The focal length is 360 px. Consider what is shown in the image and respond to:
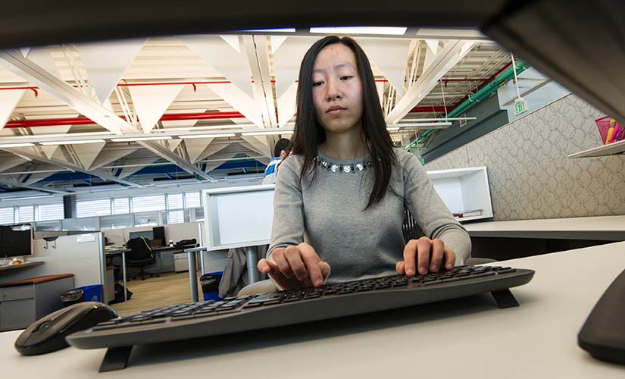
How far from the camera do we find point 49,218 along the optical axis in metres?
12.9

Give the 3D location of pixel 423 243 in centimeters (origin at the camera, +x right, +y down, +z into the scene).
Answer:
(17, 8, 57)

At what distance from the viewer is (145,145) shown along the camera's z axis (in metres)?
7.07

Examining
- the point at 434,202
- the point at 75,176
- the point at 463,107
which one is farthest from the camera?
the point at 75,176

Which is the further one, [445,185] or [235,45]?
[235,45]

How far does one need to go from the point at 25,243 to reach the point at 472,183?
204 inches

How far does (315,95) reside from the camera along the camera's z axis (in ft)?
2.96

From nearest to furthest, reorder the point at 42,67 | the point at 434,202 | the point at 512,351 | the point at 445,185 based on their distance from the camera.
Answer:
the point at 512,351 < the point at 434,202 < the point at 445,185 < the point at 42,67

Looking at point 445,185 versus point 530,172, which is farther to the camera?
point 445,185

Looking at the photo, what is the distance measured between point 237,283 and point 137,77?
13.0ft

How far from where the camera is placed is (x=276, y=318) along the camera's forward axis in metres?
0.37

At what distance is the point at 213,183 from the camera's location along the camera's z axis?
13.2 meters

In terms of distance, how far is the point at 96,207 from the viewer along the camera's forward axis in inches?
507

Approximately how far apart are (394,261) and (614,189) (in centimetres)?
143

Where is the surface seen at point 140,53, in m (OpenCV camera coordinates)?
(-2.24, -1.77, 4.73)

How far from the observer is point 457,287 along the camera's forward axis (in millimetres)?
401

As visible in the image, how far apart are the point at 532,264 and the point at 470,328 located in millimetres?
421

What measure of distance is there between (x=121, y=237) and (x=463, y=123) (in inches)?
335

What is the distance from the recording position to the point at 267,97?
5.25 meters

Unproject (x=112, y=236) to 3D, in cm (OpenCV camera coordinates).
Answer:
(-491, 114, 891)

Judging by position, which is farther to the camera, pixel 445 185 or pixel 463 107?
pixel 463 107

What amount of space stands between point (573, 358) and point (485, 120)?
8117mm

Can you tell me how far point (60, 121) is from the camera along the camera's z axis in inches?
258
